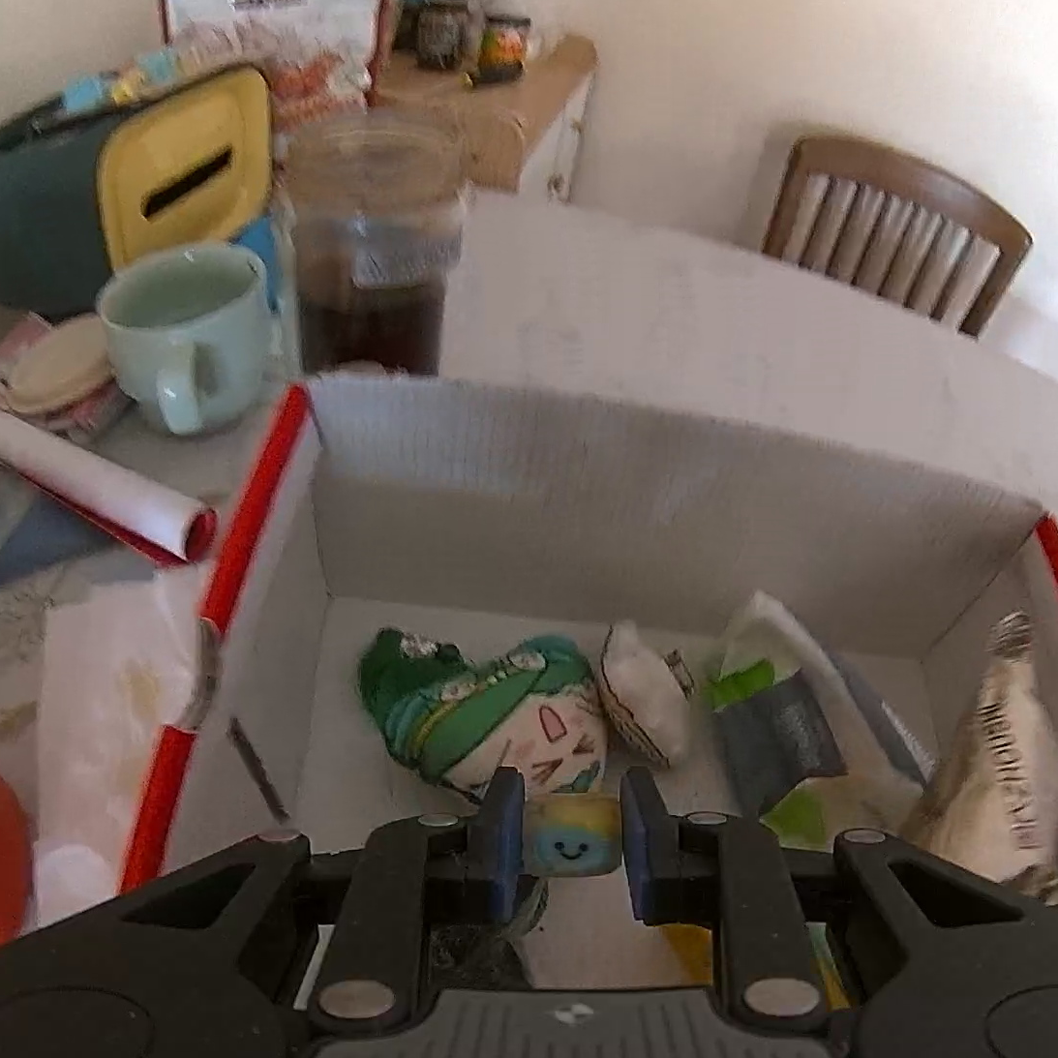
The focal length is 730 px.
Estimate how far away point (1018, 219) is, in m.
0.971
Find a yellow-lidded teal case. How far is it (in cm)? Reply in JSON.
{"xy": [182, 171], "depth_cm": 33.2}
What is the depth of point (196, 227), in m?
0.369
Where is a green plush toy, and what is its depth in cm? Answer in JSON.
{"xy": [482, 723], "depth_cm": 22.2}
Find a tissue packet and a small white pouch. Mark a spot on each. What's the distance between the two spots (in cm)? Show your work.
Tissue packet: at (772, 704), depth ≈ 25.0 cm
Small white pouch: at (647, 713), depth ≈ 24.1 cm
Difference across the image ≈ 4.6 cm
Depth difference = 25.0 − 24.1 = 0.9 cm
Distance = √(difference across the image² + depth difference²) = √(4.6² + 0.9²) = 4.7 cm
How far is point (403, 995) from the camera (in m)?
0.060
